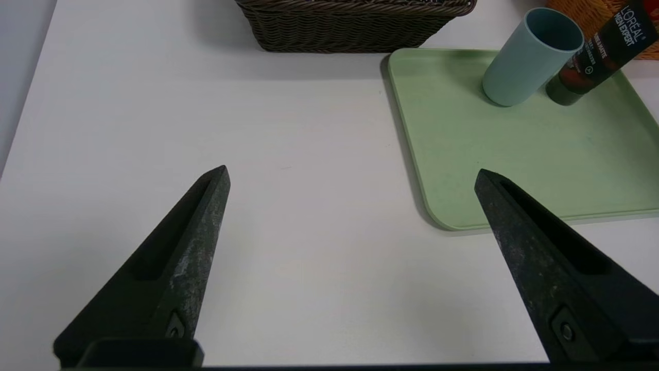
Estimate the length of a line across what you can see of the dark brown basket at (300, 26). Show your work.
Actual span ≈ 24.1 cm
Opposite edges: (250, 26), (443, 26)
Span in the image = 443 − 250 = 193 px
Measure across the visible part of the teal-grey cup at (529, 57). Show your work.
Actual span ≈ 6.7 cm
Opposite edges: (509, 37), (549, 77)
Span in the image = √((549 − 509)² + (77 − 37)²) = 57 px
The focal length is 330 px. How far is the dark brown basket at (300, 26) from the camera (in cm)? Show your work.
Distance = focal length × actual span ÷ span in the image = 330 × 24.1 ÷ 193 = 41.2 cm
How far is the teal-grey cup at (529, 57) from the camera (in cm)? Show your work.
Distance = focal length × actual span ÷ span in the image = 330 × 6.7 ÷ 57 = 38.8 cm
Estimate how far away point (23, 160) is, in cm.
33.4
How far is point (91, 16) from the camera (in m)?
0.43
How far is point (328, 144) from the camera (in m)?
0.39
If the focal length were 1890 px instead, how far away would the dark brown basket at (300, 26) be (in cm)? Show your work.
Distance = focal length × actual span ÷ span in the image = 1890 × 24.1 ÷ 193 = 236.0 cm
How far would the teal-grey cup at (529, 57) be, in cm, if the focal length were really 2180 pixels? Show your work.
Distance = focal length × actual span ÷ span in the image = 2180 × 6.7 ÷ 57 = 256.2 cm
